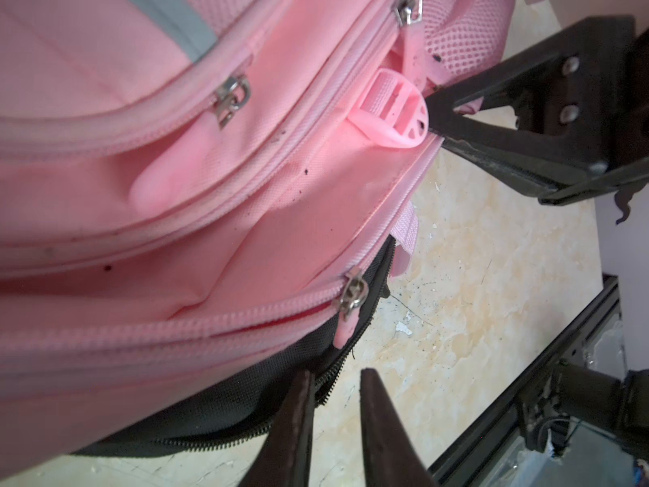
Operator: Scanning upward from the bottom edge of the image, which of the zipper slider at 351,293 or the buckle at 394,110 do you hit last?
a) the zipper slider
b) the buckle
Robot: b
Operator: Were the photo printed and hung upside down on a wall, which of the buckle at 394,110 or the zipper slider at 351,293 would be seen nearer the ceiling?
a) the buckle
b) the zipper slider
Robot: b
